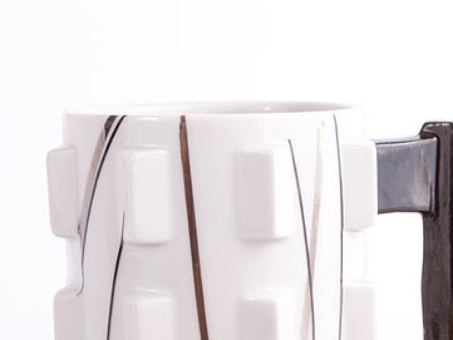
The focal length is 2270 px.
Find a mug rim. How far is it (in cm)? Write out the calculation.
Pixel: (211, 108)
Endpoints: (65, 111), (354, 106)
Apparent span = sqrt((354 - 65)^2 + (111 - 106)^2) = 289 px
Actual span: about 8.0 cm
Distance from the camera = focal length * actual span / apparent span = 2270 * 8.0 / 289 = 62.8 cm
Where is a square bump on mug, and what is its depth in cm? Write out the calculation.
Pixel: (147, 196)
Endpoints: (147, 147), (148, 242)
Apparent span = sqrt((148 - 147)^2 + (242 - 147)^2) = 95 px
Actual span: about 2.4 cm
Distance from the camera = focal length * actual span / apparent span = 2270 * 2.4 / 95 = 57.3 cm
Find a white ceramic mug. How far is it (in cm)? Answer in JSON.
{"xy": [242, 295], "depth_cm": 57.8}
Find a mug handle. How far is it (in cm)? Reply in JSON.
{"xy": [442, 318], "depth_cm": 64.7}
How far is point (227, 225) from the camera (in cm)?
57.4
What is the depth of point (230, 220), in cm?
57.4
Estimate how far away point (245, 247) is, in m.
0.576
